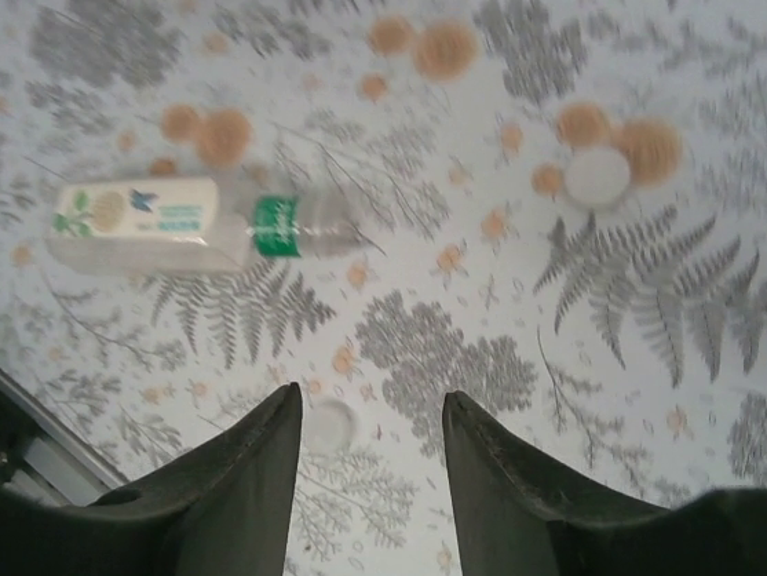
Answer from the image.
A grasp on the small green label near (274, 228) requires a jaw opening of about 27 mm.
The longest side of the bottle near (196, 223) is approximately 203 mm.
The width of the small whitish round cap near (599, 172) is 37 mm.
